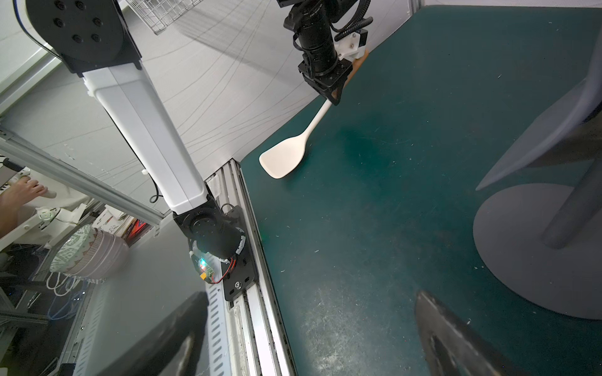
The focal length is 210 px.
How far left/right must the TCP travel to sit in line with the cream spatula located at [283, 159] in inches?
Left by 2.6 inches.
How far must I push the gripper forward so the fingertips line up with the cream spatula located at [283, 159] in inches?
16.9 inches.
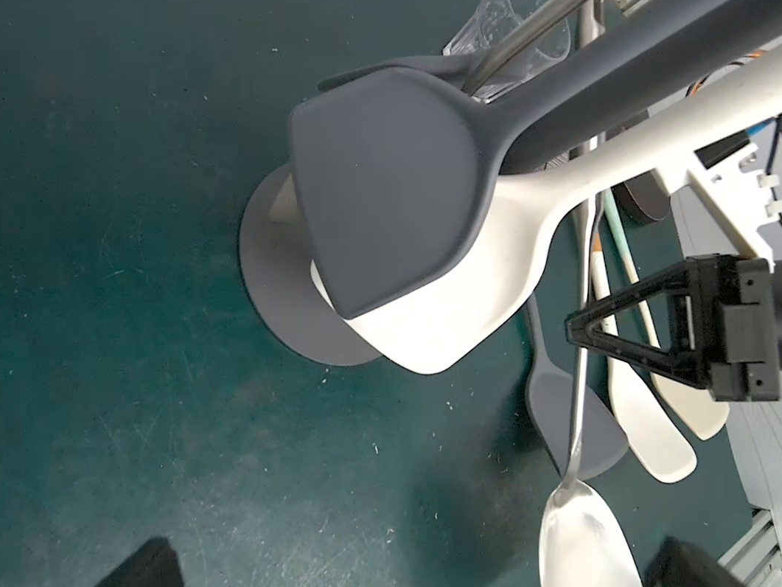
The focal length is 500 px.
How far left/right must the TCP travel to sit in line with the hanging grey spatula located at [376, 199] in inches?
Left by 0.7 inches.
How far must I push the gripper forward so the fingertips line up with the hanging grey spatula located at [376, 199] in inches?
5.5 inches.
